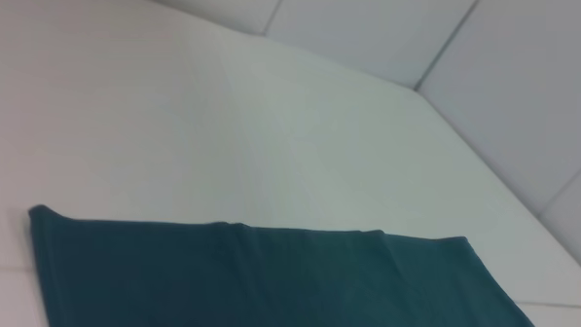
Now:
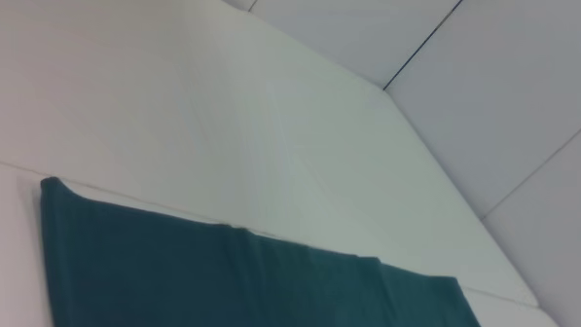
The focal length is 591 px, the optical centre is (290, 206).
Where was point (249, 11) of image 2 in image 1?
[263, 35]
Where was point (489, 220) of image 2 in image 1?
[545, 218]
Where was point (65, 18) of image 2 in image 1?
[65, 84]
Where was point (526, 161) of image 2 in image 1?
[579, 150]
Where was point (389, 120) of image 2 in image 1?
[423, 123]
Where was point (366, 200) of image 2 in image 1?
[407, 224]
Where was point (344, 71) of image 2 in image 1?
[369, 78]
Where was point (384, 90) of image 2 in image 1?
[415, 90]
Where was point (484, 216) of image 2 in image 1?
[539, 214]
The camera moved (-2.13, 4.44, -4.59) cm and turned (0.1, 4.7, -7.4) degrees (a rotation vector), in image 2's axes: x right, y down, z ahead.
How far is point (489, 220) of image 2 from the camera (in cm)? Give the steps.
Same point in image 1: (545, 218)
Lens distortion: small
With the camera's turn undone = (545, 218) rotated by (-0.1, -4.7, 7.4) degrees = (486, 247)
Shift in y = 247 − 220 = 27 px
Pixels from centre = 247 − 206 = 41 px
Depth = (focal length × move down − pixels from centre × move ahead) ÷ shift = (591 × 4.44 − 41 × (-4.59)) ÷ 27 = (2624.04 − (-188.19)) ÷ 27 = 2812.23 ÷ 27 = 104.2 cm
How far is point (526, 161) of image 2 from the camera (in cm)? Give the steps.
Same point in image 1: (579, 150)
Lens distortion: small
With the camera's turn undone = (579, 150) rotated by (-0.1, -4.7, 7.4) degrees = (526, 186)
Shift in y = 186 − 161 = 25 px
Pixels from centre = 186 − 206 = -20 px
Depth = (focal length × move down − pixels from centre × move ahead) ÷ shift = (591 × 4.44 − (-20) × (-4.59)) ÷ 25 = (2624.04 − 91.8) ÷ 25 = 2532.24 ÷ 25 = 101.3 cm
